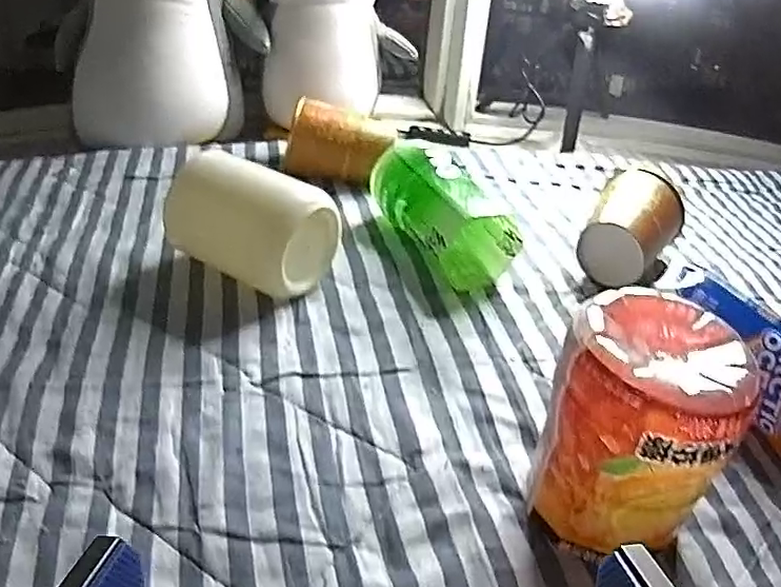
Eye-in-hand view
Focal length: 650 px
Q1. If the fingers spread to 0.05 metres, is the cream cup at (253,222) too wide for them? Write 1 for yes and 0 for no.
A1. 1

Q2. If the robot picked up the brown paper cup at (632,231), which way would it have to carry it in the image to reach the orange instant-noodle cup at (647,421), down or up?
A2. Down.

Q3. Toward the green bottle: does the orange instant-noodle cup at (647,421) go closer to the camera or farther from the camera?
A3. Farther.

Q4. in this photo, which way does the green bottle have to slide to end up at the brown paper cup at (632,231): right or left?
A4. Right.

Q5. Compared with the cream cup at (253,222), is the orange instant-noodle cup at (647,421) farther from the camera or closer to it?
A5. Closer.

